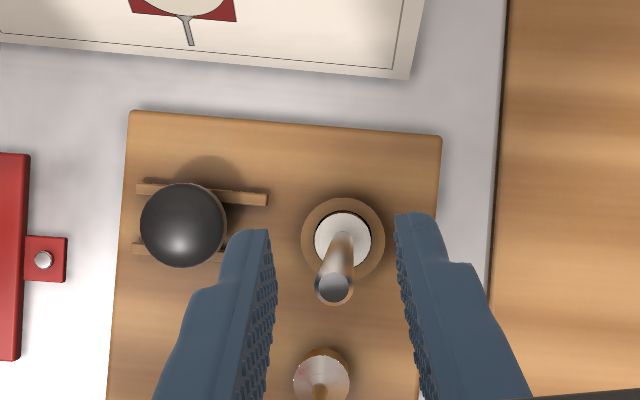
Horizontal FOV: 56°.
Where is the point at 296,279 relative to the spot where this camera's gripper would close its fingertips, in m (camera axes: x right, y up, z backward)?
(-0.016, -0.025, -0.137)

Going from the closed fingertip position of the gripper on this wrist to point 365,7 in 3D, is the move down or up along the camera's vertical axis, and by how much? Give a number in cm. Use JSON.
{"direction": "up", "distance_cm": 9.9}

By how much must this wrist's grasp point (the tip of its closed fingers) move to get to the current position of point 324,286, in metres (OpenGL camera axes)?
(-0.003, -0.007, 0.015)

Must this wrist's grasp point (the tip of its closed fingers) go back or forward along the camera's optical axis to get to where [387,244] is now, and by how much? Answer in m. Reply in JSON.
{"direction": "forward", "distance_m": 0.134}

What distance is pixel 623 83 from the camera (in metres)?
0.301

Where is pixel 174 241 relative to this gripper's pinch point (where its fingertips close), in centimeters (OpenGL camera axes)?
(-7.0, -0.4, -10.8)

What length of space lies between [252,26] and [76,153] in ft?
0.389

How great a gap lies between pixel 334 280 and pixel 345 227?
0.412ft

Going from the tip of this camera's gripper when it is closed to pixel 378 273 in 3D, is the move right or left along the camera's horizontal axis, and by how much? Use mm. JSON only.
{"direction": "right", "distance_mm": 25}

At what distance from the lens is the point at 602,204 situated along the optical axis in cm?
30.2

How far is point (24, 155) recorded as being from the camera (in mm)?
311

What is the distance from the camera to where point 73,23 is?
0.963 ft

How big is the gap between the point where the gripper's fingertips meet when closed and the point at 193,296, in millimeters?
46

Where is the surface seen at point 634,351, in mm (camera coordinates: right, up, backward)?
(160, -77, -303)

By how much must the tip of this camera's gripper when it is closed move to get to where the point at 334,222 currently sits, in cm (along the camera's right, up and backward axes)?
(0.3, 0.4, -11.2)

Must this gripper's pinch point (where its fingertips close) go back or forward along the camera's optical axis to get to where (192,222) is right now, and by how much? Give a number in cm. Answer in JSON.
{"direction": "forward", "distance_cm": 10.7}

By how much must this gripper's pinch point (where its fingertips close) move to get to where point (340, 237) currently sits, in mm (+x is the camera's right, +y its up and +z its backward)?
(4, 0, -74)

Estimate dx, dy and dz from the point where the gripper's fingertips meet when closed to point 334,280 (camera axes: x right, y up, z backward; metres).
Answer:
(0.000, -0.006, 0.015)

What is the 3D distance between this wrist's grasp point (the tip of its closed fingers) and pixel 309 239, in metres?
0.120
